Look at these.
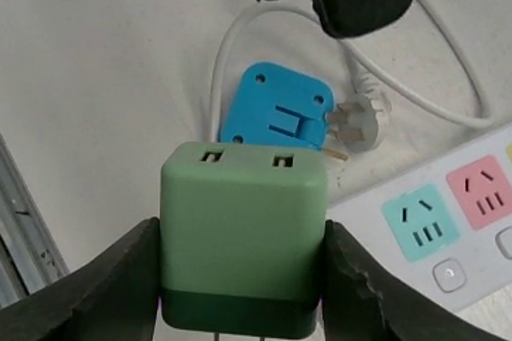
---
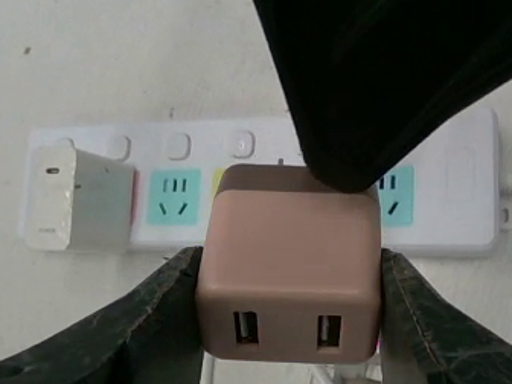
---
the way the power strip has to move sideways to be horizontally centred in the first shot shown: left.
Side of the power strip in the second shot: right.
